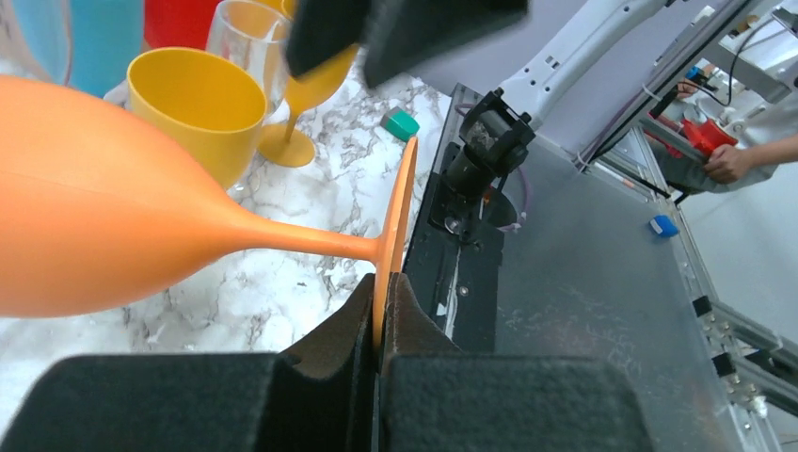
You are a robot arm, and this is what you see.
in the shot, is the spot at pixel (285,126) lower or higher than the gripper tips Higher
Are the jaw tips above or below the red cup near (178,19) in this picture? Below
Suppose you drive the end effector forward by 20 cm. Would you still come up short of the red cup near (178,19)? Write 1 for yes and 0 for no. 1
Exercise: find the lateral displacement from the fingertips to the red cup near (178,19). Left 18.7 cm
